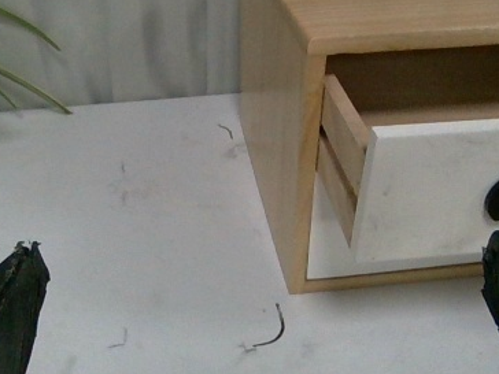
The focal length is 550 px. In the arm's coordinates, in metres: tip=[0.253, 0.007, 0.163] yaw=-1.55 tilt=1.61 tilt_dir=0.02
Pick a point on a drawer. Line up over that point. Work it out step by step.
Drawer: at (446, 184)
Spot straight below the gripper: below the picture
Gap right in the picture ~ 0.111 m
Gap up in the picture ~ 0.138 m
Picture right, in the arm's axes = (cos(yaw), sin(yaw)) = (cos(-1.55), sin(-1.55)) = (0.021, -1.000)
Picture up, in the arm's axes = (-sin(yaw), cos(yaw)) = (1.000, 0.021)
Move = gap right * picture right + gap up * picture up = 0.111 * (0.021, -1.000) + 0.138 * (1.000, 0.021) = (0.140, -0.108) m
Goal = tip + move = (0.253, 0.007) + (0.140, -0.108) = (0.393, -0.101) m
Length of the move = sqrt(0.140**2 + (-0.108)**2) = 0.177 m
Lined up already (within 0.02 m)? 0.177 >= 0.02, so no
